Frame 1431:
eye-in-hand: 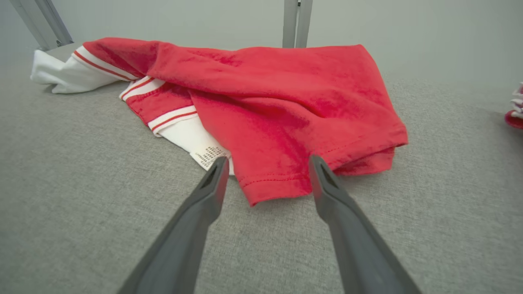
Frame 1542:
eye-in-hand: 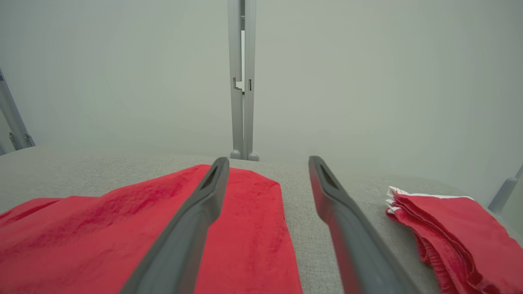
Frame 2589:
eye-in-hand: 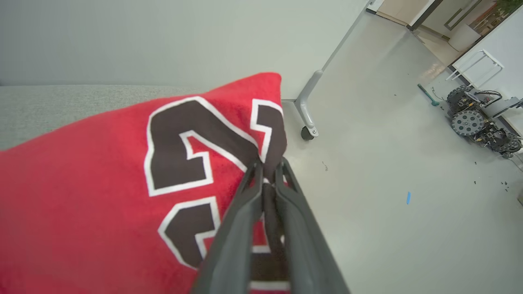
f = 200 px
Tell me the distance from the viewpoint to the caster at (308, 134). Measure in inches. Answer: 34.4
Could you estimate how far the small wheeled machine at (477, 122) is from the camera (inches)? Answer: 54.1
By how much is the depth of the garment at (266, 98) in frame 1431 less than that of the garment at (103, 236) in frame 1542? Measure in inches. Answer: 1.8
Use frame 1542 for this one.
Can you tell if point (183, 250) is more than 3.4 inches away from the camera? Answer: no
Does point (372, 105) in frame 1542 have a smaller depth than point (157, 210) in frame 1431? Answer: no
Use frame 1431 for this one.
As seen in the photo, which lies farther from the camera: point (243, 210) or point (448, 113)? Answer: point (448, 113)
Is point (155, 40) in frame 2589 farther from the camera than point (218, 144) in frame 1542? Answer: no
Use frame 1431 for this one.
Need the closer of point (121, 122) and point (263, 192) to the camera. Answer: point (263, 192)
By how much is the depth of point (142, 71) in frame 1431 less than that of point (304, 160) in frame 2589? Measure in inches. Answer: 23.0
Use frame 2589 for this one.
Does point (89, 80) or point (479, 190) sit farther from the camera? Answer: point (479, 190)
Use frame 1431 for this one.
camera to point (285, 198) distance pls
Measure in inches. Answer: 5.8
